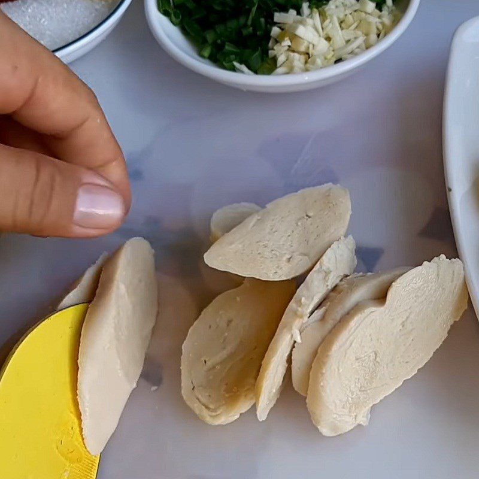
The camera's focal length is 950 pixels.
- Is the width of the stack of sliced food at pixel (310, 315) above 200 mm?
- No
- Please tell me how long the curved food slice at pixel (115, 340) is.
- 7.1 cm
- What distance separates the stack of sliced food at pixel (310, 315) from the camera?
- 28.8 cm
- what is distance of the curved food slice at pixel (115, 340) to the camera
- 30.3 cm
